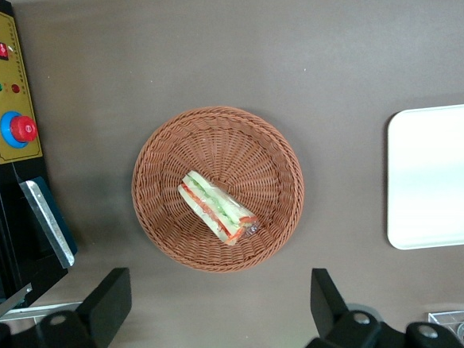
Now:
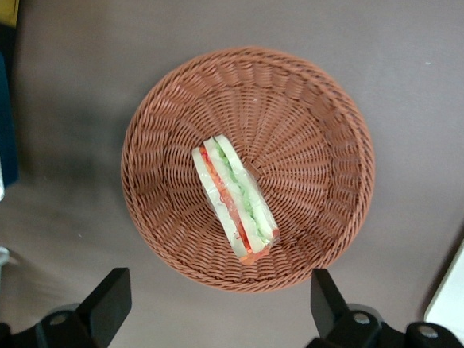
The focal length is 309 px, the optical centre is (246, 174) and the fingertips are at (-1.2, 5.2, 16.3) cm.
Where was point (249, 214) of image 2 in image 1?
[222, 213]
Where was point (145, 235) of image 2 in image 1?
[169, 254]
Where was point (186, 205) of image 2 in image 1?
[189, 225]
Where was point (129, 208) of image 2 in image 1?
[153, 240]
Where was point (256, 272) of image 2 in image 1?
[252, 251]
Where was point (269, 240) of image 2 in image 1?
[238, 224]
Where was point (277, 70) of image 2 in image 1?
[207, 118]
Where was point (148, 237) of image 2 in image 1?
[171, 254]
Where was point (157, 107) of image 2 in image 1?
[144, 170]
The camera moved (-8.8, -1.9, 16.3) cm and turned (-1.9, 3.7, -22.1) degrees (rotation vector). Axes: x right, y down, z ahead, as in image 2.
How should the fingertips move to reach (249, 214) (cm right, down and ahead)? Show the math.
In image 1: (222, 213)
Lens distortion: small
With the camera's turn undone = (222, 213) rotated by (1.9, -3.7, 22.1) degrees = (191, 187)
Disparity in x = 191 - 249 = -58 px
Pixels from centre = 191 - 246 = -55 px
Depth = (focal length · move right - pixels from centre · move ahead) / disparity = (309 · (-8.8) - (-55) · 16.3) / (-58) = (-2719.2 - (-896.5)) / (-58) = -1822.7 / (-58) = 31.4 cm
Right of the camera = (x - centre x) · depth / focal length = (249 - 246) · 31.4 / 309 = 0.3 cm
Down from the camera = (y - centre y) · depth / focal length = (214 - 174) · 31.4 / 309 = 4.1 cm
Offset = (right, down, depth) - fingertips = (0.3, 4.1, 31.4) - (-1.2, 5.2, 16.3) = (1.5, -1.1, 15.1) cm
If I closed now, would that point be between the fingertips? no
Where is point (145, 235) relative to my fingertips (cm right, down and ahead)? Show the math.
In image 1: (169, 254)
Lens distortion: small
With the camera's turn undone = (169, 254) rotated by (1.9, -3.7, 22.1) degrees = (125, 206)
Disparity in y = 206 - 235 = -29 px
Pixels from centre = 206 - 174 = 32 px
Depth = (focal length · move down - pixels from centre · move ahead) / disparity = (309 · (-1.9) - 32 · 16.3) / (-29) = (-587.1 - 521.6) / (-29) = -1108.7 / (-29) = 38.2 cm
Right of the camera = (x - centre x) · depth / focal length = (145 - 246) · 38.2 / 309 = -12.5 cm
Down from the camera = (y - centre y) · depth / focal length = (235 - 174) · 38.2 / 309 = 7.5 cm
Offset = (right, down, depth) - fingertips = (-12.5, 7.5, 38.2) - (-1.2, 5.2, 16.3) = (-11.3, 2.3, 21.9) cm
If I closed now, would that point be between the fingertips? no
